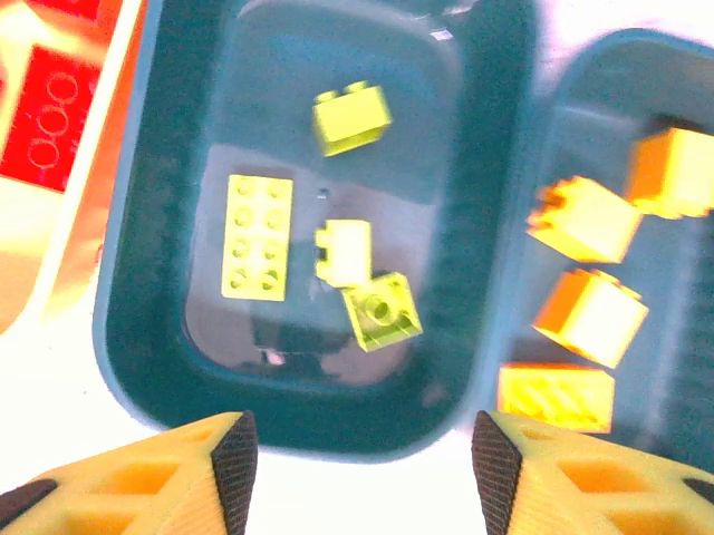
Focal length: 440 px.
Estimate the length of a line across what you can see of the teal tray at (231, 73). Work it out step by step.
Physical span ≈ 16.0 cm
Edge pixels: (117, 176), (496, 239)
Apparent span = √((496 − 117)² + (239 − 176)²) = 384 px
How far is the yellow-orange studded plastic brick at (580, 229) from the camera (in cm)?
24.8
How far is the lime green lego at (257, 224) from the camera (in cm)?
23.1
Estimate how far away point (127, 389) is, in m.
0.175
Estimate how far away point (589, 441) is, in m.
0.073
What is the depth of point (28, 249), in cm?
21.9
